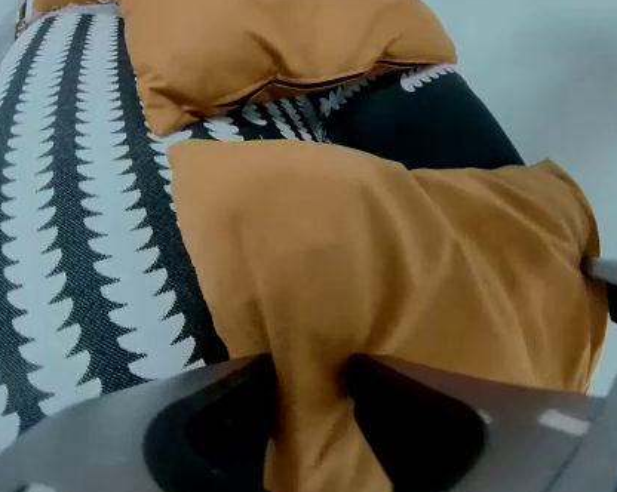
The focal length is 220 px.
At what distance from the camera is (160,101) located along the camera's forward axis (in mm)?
171

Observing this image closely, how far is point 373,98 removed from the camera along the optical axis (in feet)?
1.209

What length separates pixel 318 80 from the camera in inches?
10.13

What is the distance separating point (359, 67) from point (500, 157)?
0.266m

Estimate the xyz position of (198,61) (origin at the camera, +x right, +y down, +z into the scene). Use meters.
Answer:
(-0.106, -0.174, 0.166)

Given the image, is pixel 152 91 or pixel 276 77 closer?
pixel 152 91

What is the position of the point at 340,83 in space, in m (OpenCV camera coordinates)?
(0.044, -0.239, 0.285)

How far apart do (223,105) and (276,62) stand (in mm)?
77

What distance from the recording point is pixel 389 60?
11.21 inches

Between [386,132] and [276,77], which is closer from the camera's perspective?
[276,77]

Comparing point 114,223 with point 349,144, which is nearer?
point 114,223

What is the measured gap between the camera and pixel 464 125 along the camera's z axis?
0.303 metres

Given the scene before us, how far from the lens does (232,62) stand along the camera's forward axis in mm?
185

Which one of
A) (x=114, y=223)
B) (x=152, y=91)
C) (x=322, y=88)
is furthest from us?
(x=322, y=88)

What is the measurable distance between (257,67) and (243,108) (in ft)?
0.290

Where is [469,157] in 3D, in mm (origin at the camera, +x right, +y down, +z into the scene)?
(262, -147, 304)

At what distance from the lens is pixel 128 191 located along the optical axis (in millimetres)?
147

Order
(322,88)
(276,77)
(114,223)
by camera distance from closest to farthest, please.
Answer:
(114,223) < (276,77) < (322,88)

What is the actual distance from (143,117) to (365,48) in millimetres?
297

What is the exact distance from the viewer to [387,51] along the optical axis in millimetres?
265

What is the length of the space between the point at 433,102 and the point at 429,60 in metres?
0.080

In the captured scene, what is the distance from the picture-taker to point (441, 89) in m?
0.312

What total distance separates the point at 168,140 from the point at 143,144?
0.025 metres
